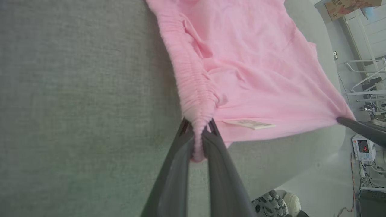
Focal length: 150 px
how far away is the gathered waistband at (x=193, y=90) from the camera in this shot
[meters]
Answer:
That's 0.110 m.
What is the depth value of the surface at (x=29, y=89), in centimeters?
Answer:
8.6 cm or so.
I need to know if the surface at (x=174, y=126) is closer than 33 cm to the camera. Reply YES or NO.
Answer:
YES
